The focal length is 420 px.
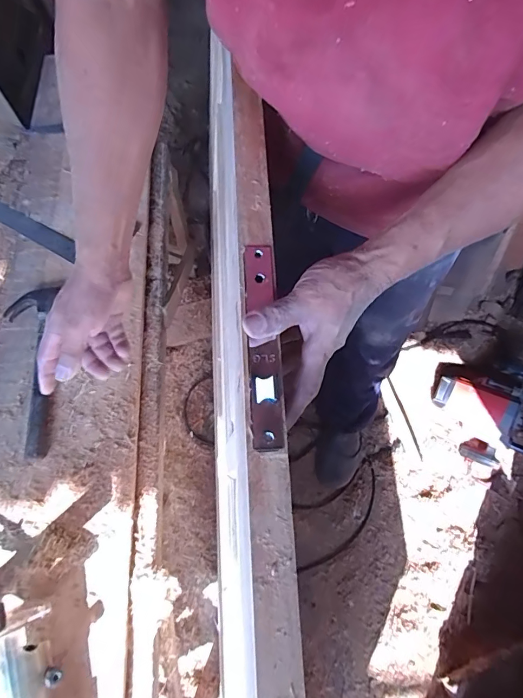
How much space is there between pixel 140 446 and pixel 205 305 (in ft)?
1.97

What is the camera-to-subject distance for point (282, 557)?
0.901 feet

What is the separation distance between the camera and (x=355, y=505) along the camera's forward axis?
1.10 meters

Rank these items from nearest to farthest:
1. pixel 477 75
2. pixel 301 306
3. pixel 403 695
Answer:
1. pixel 477 75
2. pixel 301 306
3. pixel 403 695

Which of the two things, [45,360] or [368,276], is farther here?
[45,360]

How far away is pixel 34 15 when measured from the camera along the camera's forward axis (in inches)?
51.16

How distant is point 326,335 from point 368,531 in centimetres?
92.5

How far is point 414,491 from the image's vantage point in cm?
111.4

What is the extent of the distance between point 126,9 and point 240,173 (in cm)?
14.7

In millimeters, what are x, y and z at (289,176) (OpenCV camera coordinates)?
(32, -201, 484)

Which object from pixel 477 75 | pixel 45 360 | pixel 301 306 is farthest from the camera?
pixel 45 360

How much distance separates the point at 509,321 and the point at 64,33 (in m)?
1.39

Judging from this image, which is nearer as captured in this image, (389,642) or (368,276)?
(368,276)

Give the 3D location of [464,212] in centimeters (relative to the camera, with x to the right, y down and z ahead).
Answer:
(15.5, -10.4, 31.7)

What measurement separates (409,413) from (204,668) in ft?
2.69

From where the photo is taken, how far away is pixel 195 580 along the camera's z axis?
1.02 meters

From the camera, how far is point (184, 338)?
1.19 m

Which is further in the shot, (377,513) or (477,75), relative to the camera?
(377,513)

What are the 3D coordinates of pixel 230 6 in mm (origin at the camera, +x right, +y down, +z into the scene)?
(-20, -229, 279)

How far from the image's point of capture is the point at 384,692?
96.0 centimetres

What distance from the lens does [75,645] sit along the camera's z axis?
56.2 cm

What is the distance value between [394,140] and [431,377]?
1.01m

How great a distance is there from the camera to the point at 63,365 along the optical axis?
42.5 centimetres
